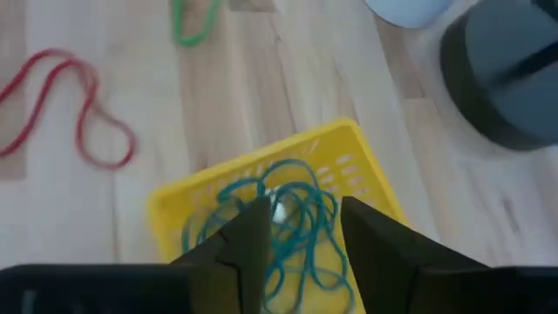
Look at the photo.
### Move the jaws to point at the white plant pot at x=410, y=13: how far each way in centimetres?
Move 10.4 centimetres to the right and 8.9 centimetres up.

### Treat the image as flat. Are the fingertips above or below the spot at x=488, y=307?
In the image, the fingertips are above the spot at x=488, y=307.

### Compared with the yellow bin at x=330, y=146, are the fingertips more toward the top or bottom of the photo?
The fingertips are nearer the bottom of the photo than the yellow bin at x=330, y=146.

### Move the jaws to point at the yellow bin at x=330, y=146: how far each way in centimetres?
Move 1.8 centimetres to the right and 0.5 centimetres up.

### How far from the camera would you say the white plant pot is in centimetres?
Close to 24.9 centimetres.

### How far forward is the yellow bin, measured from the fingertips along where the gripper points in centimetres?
About 6.0 centimetres along the axis.

